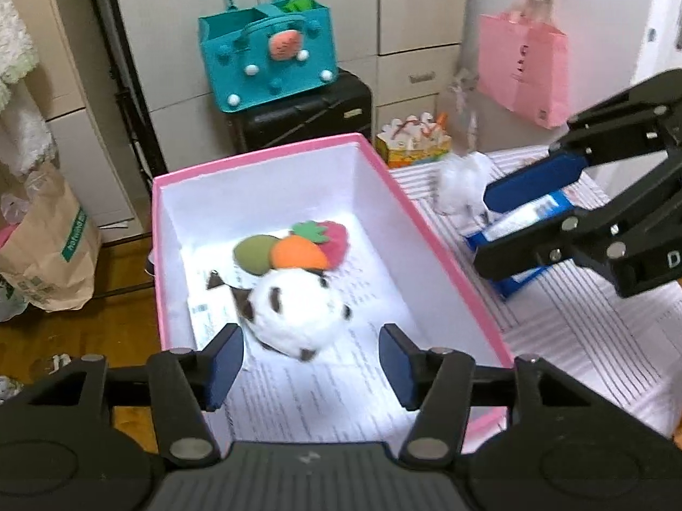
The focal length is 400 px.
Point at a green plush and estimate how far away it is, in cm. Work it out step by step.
Position in the image: (254, 253)
Opposite edges: (250, 274), (259, 234)
Span in the image = sqrt((259 - 250)^2 + (274 - 234)^2) = 41 px
Actual span ≈ 3.9 cm
Distance from the camera = focal length * actual span / span in the image = 400 * 3.9 / 41 = 38.0 cm
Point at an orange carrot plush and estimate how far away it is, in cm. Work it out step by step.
Position in the image: (299, 253)
Opposite edges: (271, 251), (324, 253)
Span in the image = sqrt((324 - 271)^2 + (253 - 251)^2) = 53 px
Actual span ≈ 4.7 cm
Distance from the camera = focal length * actual span / span in the image = 400 * 4.7 / 53 = 35.5 cm
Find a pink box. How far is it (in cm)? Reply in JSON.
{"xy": [402, 238], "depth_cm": 34.1}
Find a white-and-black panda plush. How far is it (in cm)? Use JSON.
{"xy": [297, 310], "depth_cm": 29.8}
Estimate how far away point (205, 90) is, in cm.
99.5
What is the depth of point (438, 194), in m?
0.447
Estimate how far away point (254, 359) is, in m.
0.337
